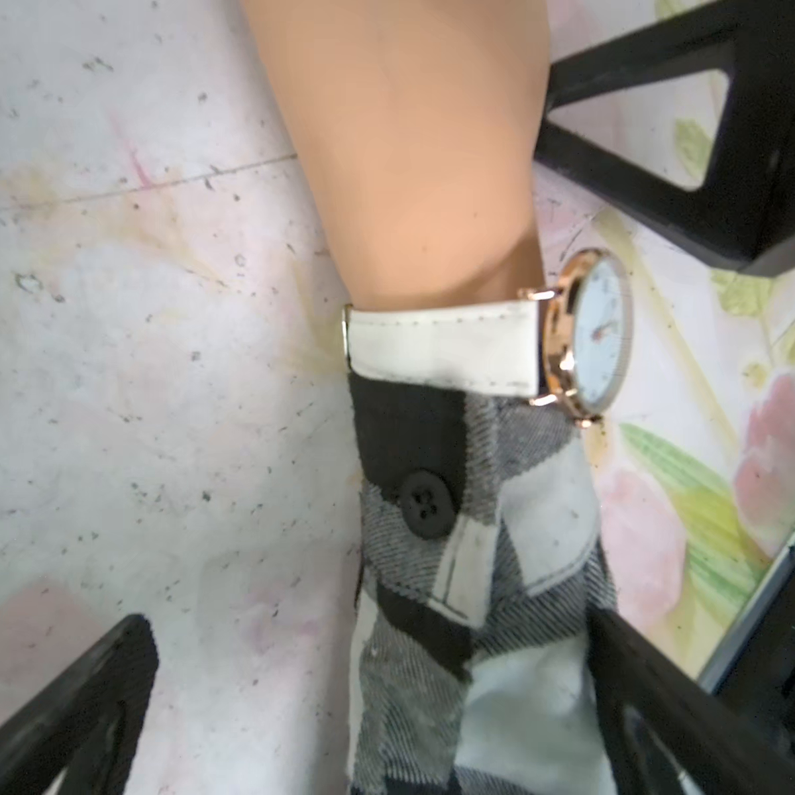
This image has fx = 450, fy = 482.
From the watch at [592, 337], the jaws are off to the left as seen in the photo.
The correct sideways move for the gripper to avoid the checked sleeve at [485, 550] is to the left.
Looking at the image, the checked sleeve at [485, 550] is positioned relative to the watch at [592, 337] in this vertical direction: down.
